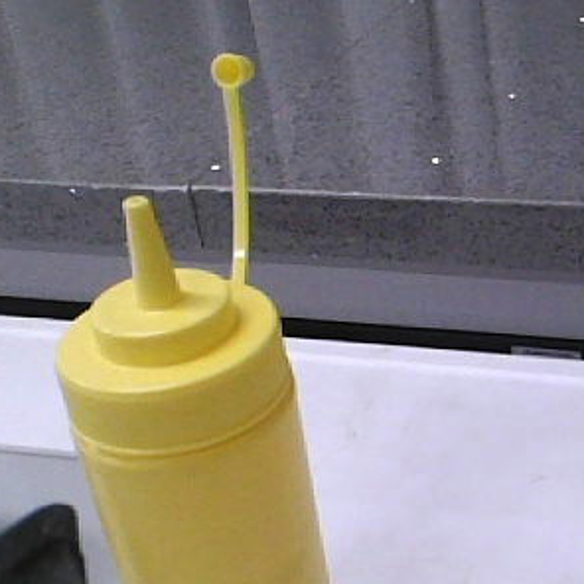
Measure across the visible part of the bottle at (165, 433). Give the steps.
Real span: about 5.8 cm
Edge pixels: (80, 446), (298, 413)
Span in the image = sqrt((298 - 80)^2 + (446 - 413)^2) = 220 px
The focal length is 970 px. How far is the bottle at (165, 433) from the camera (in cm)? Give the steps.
Distance from the camera = focal length * real span / span in the image = 970 * 5.8 / 220 = 25.6 cm
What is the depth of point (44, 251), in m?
0.602
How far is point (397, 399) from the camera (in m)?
0.514
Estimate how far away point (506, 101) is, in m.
0.624
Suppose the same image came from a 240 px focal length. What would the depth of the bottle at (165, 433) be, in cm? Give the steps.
Distance from the camera = focal length * real span / span in the image = 240 * 5.8 / 220 = 6.3 cm
